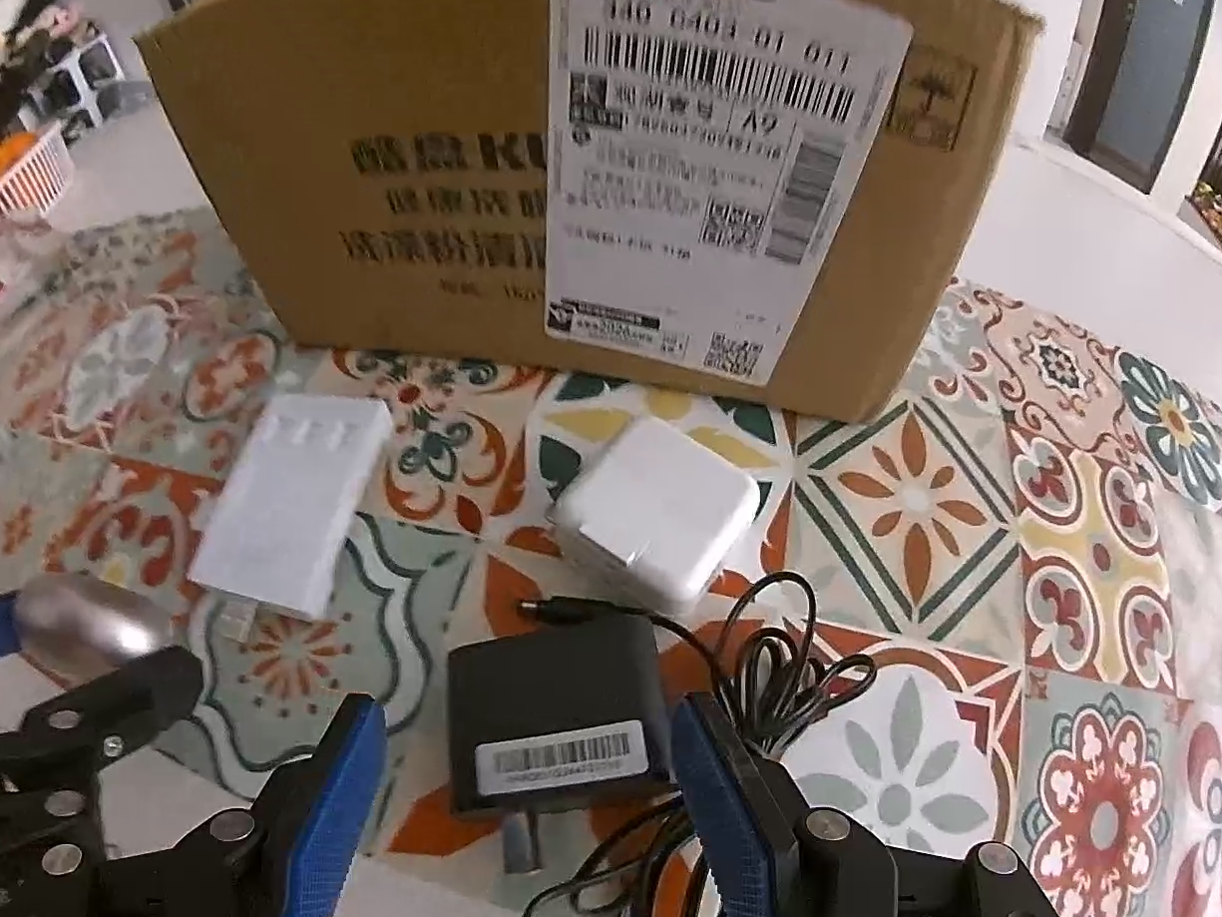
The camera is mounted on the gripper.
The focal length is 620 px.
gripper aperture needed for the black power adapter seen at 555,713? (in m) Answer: 0.05 meters.
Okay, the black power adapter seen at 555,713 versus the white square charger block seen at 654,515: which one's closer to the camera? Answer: The black power adapter.
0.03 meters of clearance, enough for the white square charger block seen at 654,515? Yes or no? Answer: No.
